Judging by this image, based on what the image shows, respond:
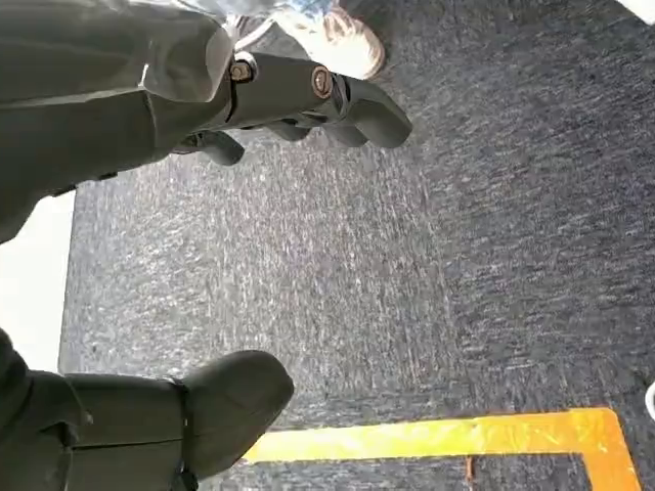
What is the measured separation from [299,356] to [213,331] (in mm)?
212

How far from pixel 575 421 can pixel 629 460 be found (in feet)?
0.18

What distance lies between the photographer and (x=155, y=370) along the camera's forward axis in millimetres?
911

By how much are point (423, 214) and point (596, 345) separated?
0.28 meters

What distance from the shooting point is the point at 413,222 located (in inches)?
26.63

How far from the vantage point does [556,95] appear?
1.997 feet

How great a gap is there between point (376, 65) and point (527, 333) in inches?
19.74

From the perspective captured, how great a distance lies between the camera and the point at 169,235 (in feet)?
3.24

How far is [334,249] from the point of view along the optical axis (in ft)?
2.44

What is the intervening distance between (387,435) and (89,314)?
844 mm

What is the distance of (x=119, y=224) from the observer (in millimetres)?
1107

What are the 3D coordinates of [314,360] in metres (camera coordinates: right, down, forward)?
(-0.022, 0.188, 0.714)

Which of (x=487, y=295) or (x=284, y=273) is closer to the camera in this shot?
(x=487, y=295)

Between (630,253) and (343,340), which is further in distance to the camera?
(343,340)

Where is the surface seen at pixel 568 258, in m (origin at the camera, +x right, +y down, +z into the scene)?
(0.293, 0.016, 0.554)

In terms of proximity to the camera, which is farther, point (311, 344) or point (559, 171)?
point (311, 344)

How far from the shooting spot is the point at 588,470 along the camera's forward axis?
49.4 cm

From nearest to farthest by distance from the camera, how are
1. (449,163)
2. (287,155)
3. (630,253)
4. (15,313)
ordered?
(630,253) → (449,163) → (287,155) → (15,313)

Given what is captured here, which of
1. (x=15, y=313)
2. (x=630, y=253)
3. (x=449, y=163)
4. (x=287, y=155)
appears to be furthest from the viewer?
(x=15, y=313)

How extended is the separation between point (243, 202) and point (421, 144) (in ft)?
1.23

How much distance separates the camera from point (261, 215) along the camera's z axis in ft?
2.79

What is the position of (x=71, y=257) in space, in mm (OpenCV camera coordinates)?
(-735, 34, 1203)

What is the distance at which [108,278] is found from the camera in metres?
1.07
